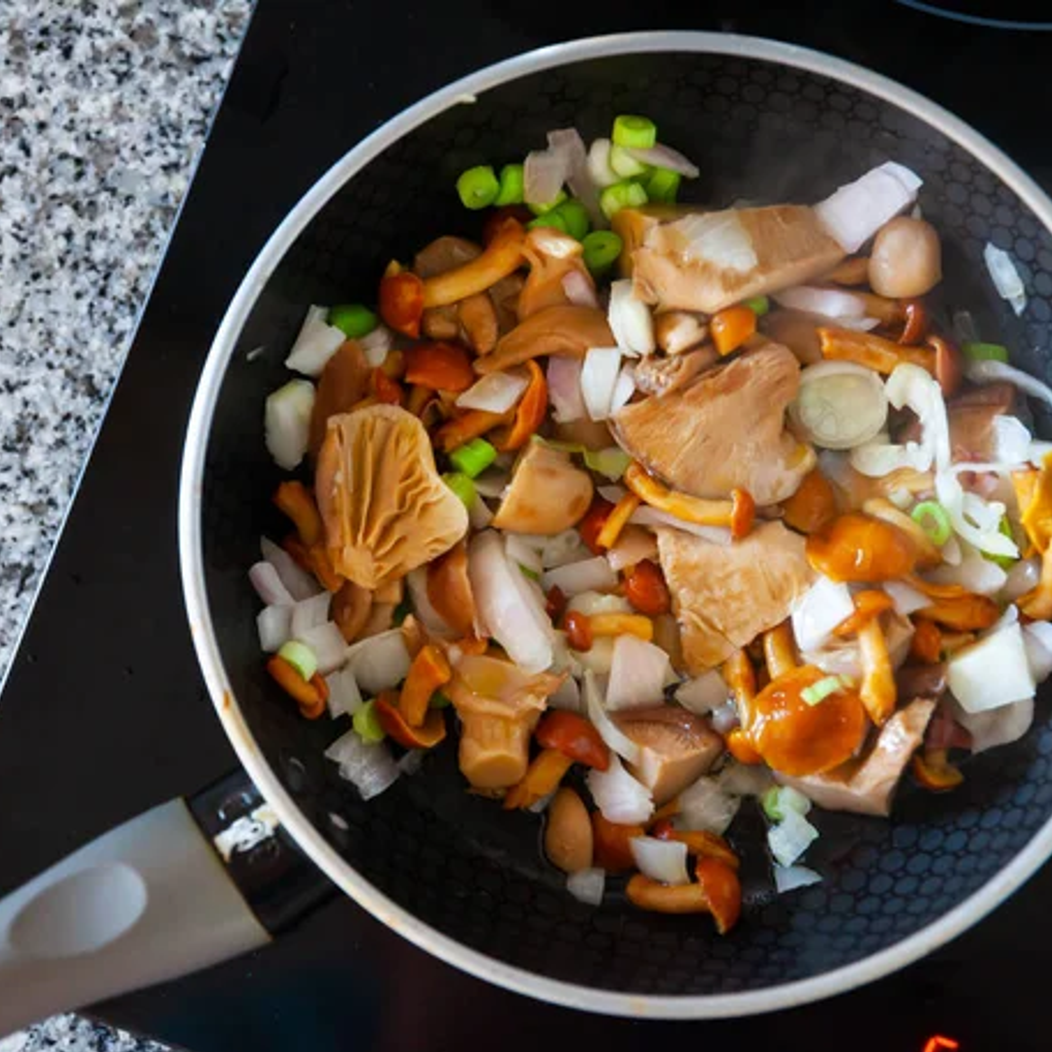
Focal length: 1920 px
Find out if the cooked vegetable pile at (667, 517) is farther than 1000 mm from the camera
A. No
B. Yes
A. No
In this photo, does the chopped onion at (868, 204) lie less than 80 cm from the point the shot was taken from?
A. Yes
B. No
A. Yes
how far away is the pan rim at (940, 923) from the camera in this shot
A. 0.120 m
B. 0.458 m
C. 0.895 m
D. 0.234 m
B. 0.458 m
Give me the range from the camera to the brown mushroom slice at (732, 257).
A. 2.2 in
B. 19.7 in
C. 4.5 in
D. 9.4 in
B. 19.7 in
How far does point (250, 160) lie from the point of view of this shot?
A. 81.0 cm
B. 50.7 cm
B. 50.7 cm
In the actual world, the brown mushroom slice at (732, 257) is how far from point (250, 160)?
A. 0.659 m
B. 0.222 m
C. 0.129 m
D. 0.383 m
C. 0.129 m
